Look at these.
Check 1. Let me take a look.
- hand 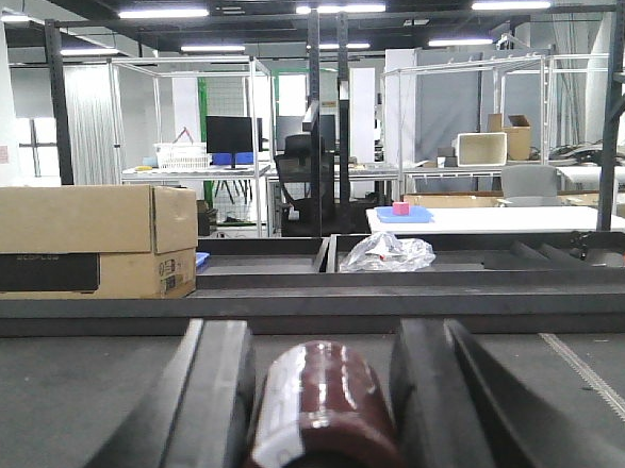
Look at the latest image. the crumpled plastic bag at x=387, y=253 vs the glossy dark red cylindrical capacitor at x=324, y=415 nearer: the glossy dark red cylindrical capacitor
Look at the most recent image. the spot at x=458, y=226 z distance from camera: 2.026 m
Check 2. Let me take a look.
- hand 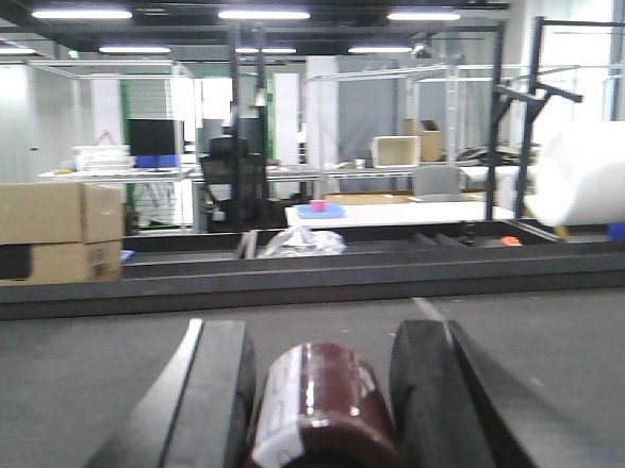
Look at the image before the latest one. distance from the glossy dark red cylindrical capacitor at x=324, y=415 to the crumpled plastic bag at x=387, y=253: 1.517 m
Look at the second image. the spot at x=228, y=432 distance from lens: 0.079 m
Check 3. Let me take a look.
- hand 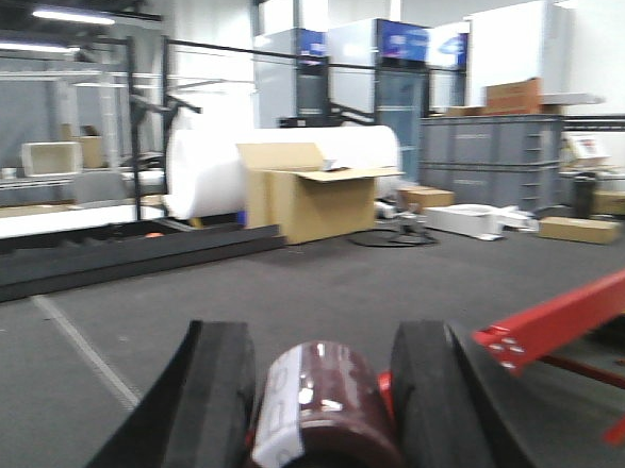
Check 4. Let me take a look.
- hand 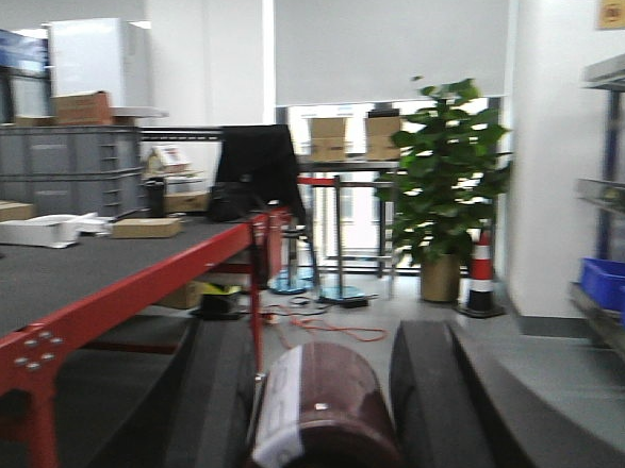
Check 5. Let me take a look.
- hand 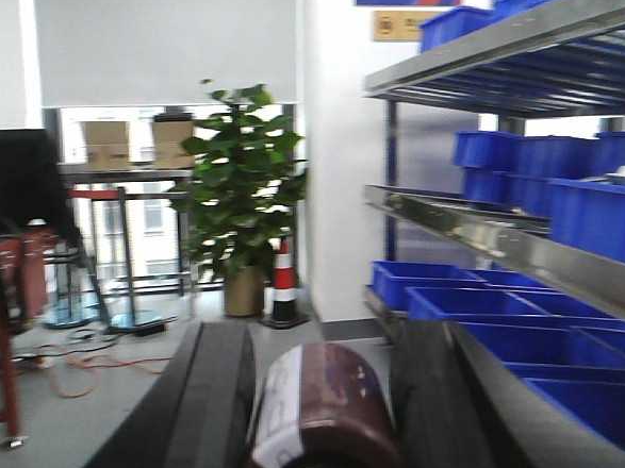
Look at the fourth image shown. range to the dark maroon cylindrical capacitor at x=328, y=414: 0.086 m
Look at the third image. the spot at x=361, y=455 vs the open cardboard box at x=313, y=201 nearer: the spot at x=361, y=455
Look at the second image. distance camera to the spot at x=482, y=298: 1.140 m
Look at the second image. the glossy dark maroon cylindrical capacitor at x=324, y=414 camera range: 0.086 m
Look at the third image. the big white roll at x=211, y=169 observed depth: 1.898 m
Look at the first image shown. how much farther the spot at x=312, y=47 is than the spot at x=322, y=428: 1.943 m
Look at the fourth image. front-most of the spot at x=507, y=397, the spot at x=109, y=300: the spot at x=507, y=397
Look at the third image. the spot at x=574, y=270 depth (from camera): 1.382 m
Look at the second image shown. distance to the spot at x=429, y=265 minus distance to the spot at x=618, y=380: 0.373 m
